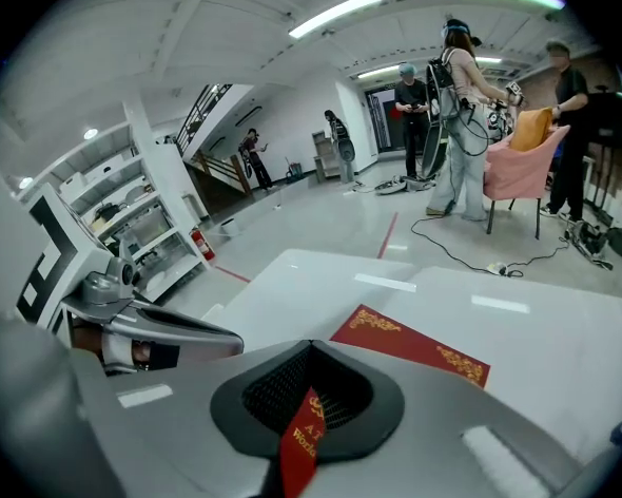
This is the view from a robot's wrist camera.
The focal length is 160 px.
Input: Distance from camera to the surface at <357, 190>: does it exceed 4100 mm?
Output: Nope.
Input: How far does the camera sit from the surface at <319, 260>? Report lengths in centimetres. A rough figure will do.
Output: 40 cm.
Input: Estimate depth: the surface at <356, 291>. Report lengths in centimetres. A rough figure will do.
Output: 28 cm.
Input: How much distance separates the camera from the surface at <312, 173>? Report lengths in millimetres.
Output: 4069 mm.
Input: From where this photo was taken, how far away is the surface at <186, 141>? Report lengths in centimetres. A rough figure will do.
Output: 457 cm.
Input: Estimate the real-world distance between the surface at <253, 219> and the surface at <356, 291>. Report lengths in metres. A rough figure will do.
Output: 2.70 m.
